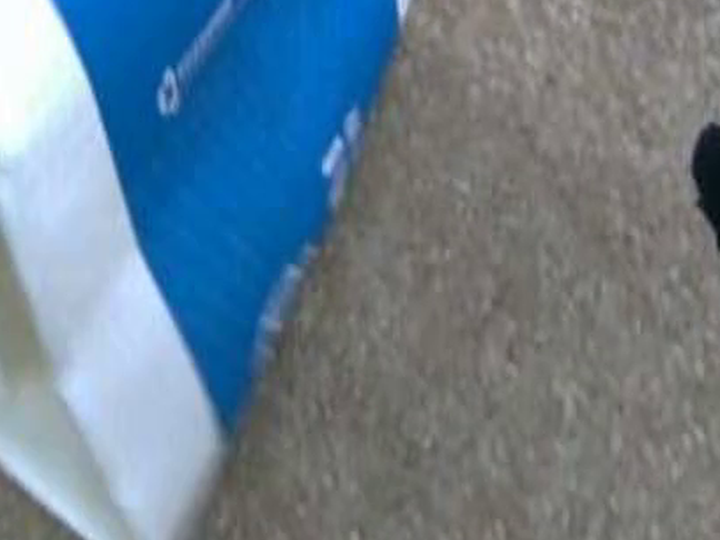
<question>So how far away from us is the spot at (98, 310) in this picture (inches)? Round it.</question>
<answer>Around 5 inches</answer>
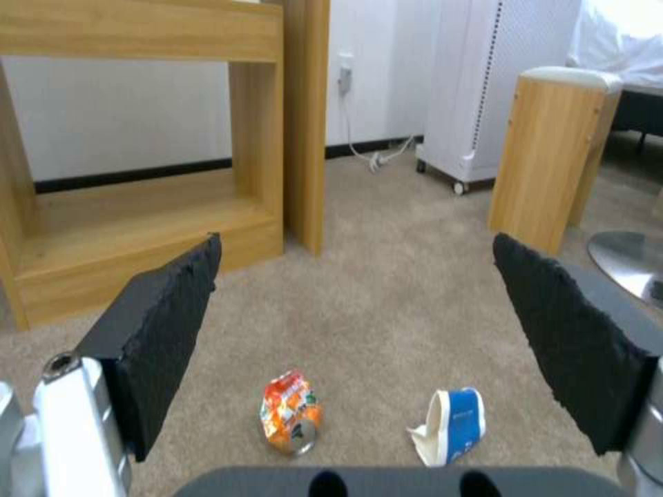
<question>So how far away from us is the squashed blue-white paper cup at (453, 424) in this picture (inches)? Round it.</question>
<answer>Around 20 inches</answer>
